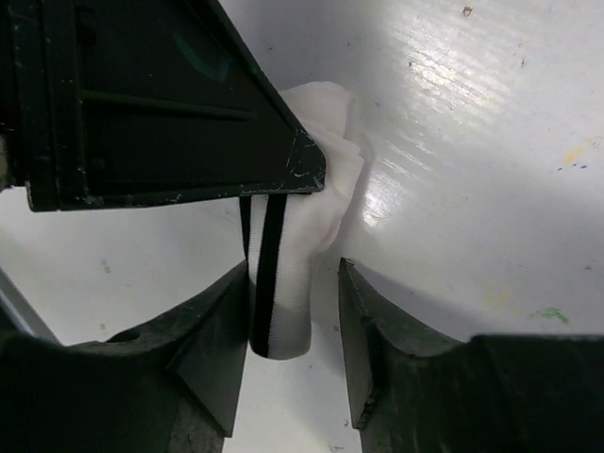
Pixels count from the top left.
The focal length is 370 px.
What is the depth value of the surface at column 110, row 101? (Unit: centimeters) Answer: 8
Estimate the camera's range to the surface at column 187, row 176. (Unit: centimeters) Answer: 10
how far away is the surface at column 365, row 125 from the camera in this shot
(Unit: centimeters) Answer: 14
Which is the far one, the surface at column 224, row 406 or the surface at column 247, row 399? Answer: surface at column 247, row 399
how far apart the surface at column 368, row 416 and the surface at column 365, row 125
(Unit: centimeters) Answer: 10
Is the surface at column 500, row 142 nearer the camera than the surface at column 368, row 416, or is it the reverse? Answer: surface at column 368, row 416
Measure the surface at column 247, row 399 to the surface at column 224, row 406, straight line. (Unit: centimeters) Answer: 9
